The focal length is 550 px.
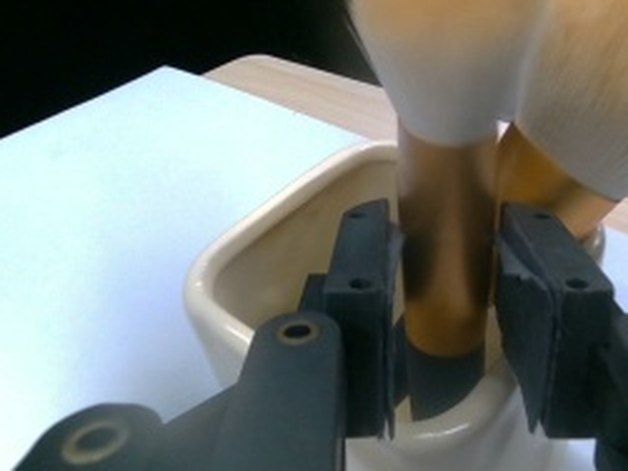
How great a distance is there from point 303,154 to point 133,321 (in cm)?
15.7

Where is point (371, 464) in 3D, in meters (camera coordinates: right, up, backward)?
(0.009, -0.036, -0.088)

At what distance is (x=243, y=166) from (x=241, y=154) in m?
0.018

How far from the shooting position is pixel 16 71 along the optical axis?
87.2 centimetres

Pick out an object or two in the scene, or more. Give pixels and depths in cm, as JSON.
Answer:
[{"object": "cream cup", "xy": [243, 276], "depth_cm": 14.5}]

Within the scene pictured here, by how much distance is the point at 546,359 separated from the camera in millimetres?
69

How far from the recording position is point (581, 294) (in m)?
0.064

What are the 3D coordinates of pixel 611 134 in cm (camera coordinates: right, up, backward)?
(5.4, 1.8, -9.1)

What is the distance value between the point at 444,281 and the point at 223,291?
0.208 feet

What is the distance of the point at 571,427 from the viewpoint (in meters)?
0.071

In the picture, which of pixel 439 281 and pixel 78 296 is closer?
pixel 439 281

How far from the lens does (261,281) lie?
0.152m

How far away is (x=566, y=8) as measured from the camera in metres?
0.088

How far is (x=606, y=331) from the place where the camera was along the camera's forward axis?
0.066 m

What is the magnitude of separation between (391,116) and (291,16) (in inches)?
30.07

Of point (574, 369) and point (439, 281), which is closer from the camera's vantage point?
point (574, 369)

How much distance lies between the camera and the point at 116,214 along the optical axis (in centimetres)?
36.2

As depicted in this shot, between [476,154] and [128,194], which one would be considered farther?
[128,194]
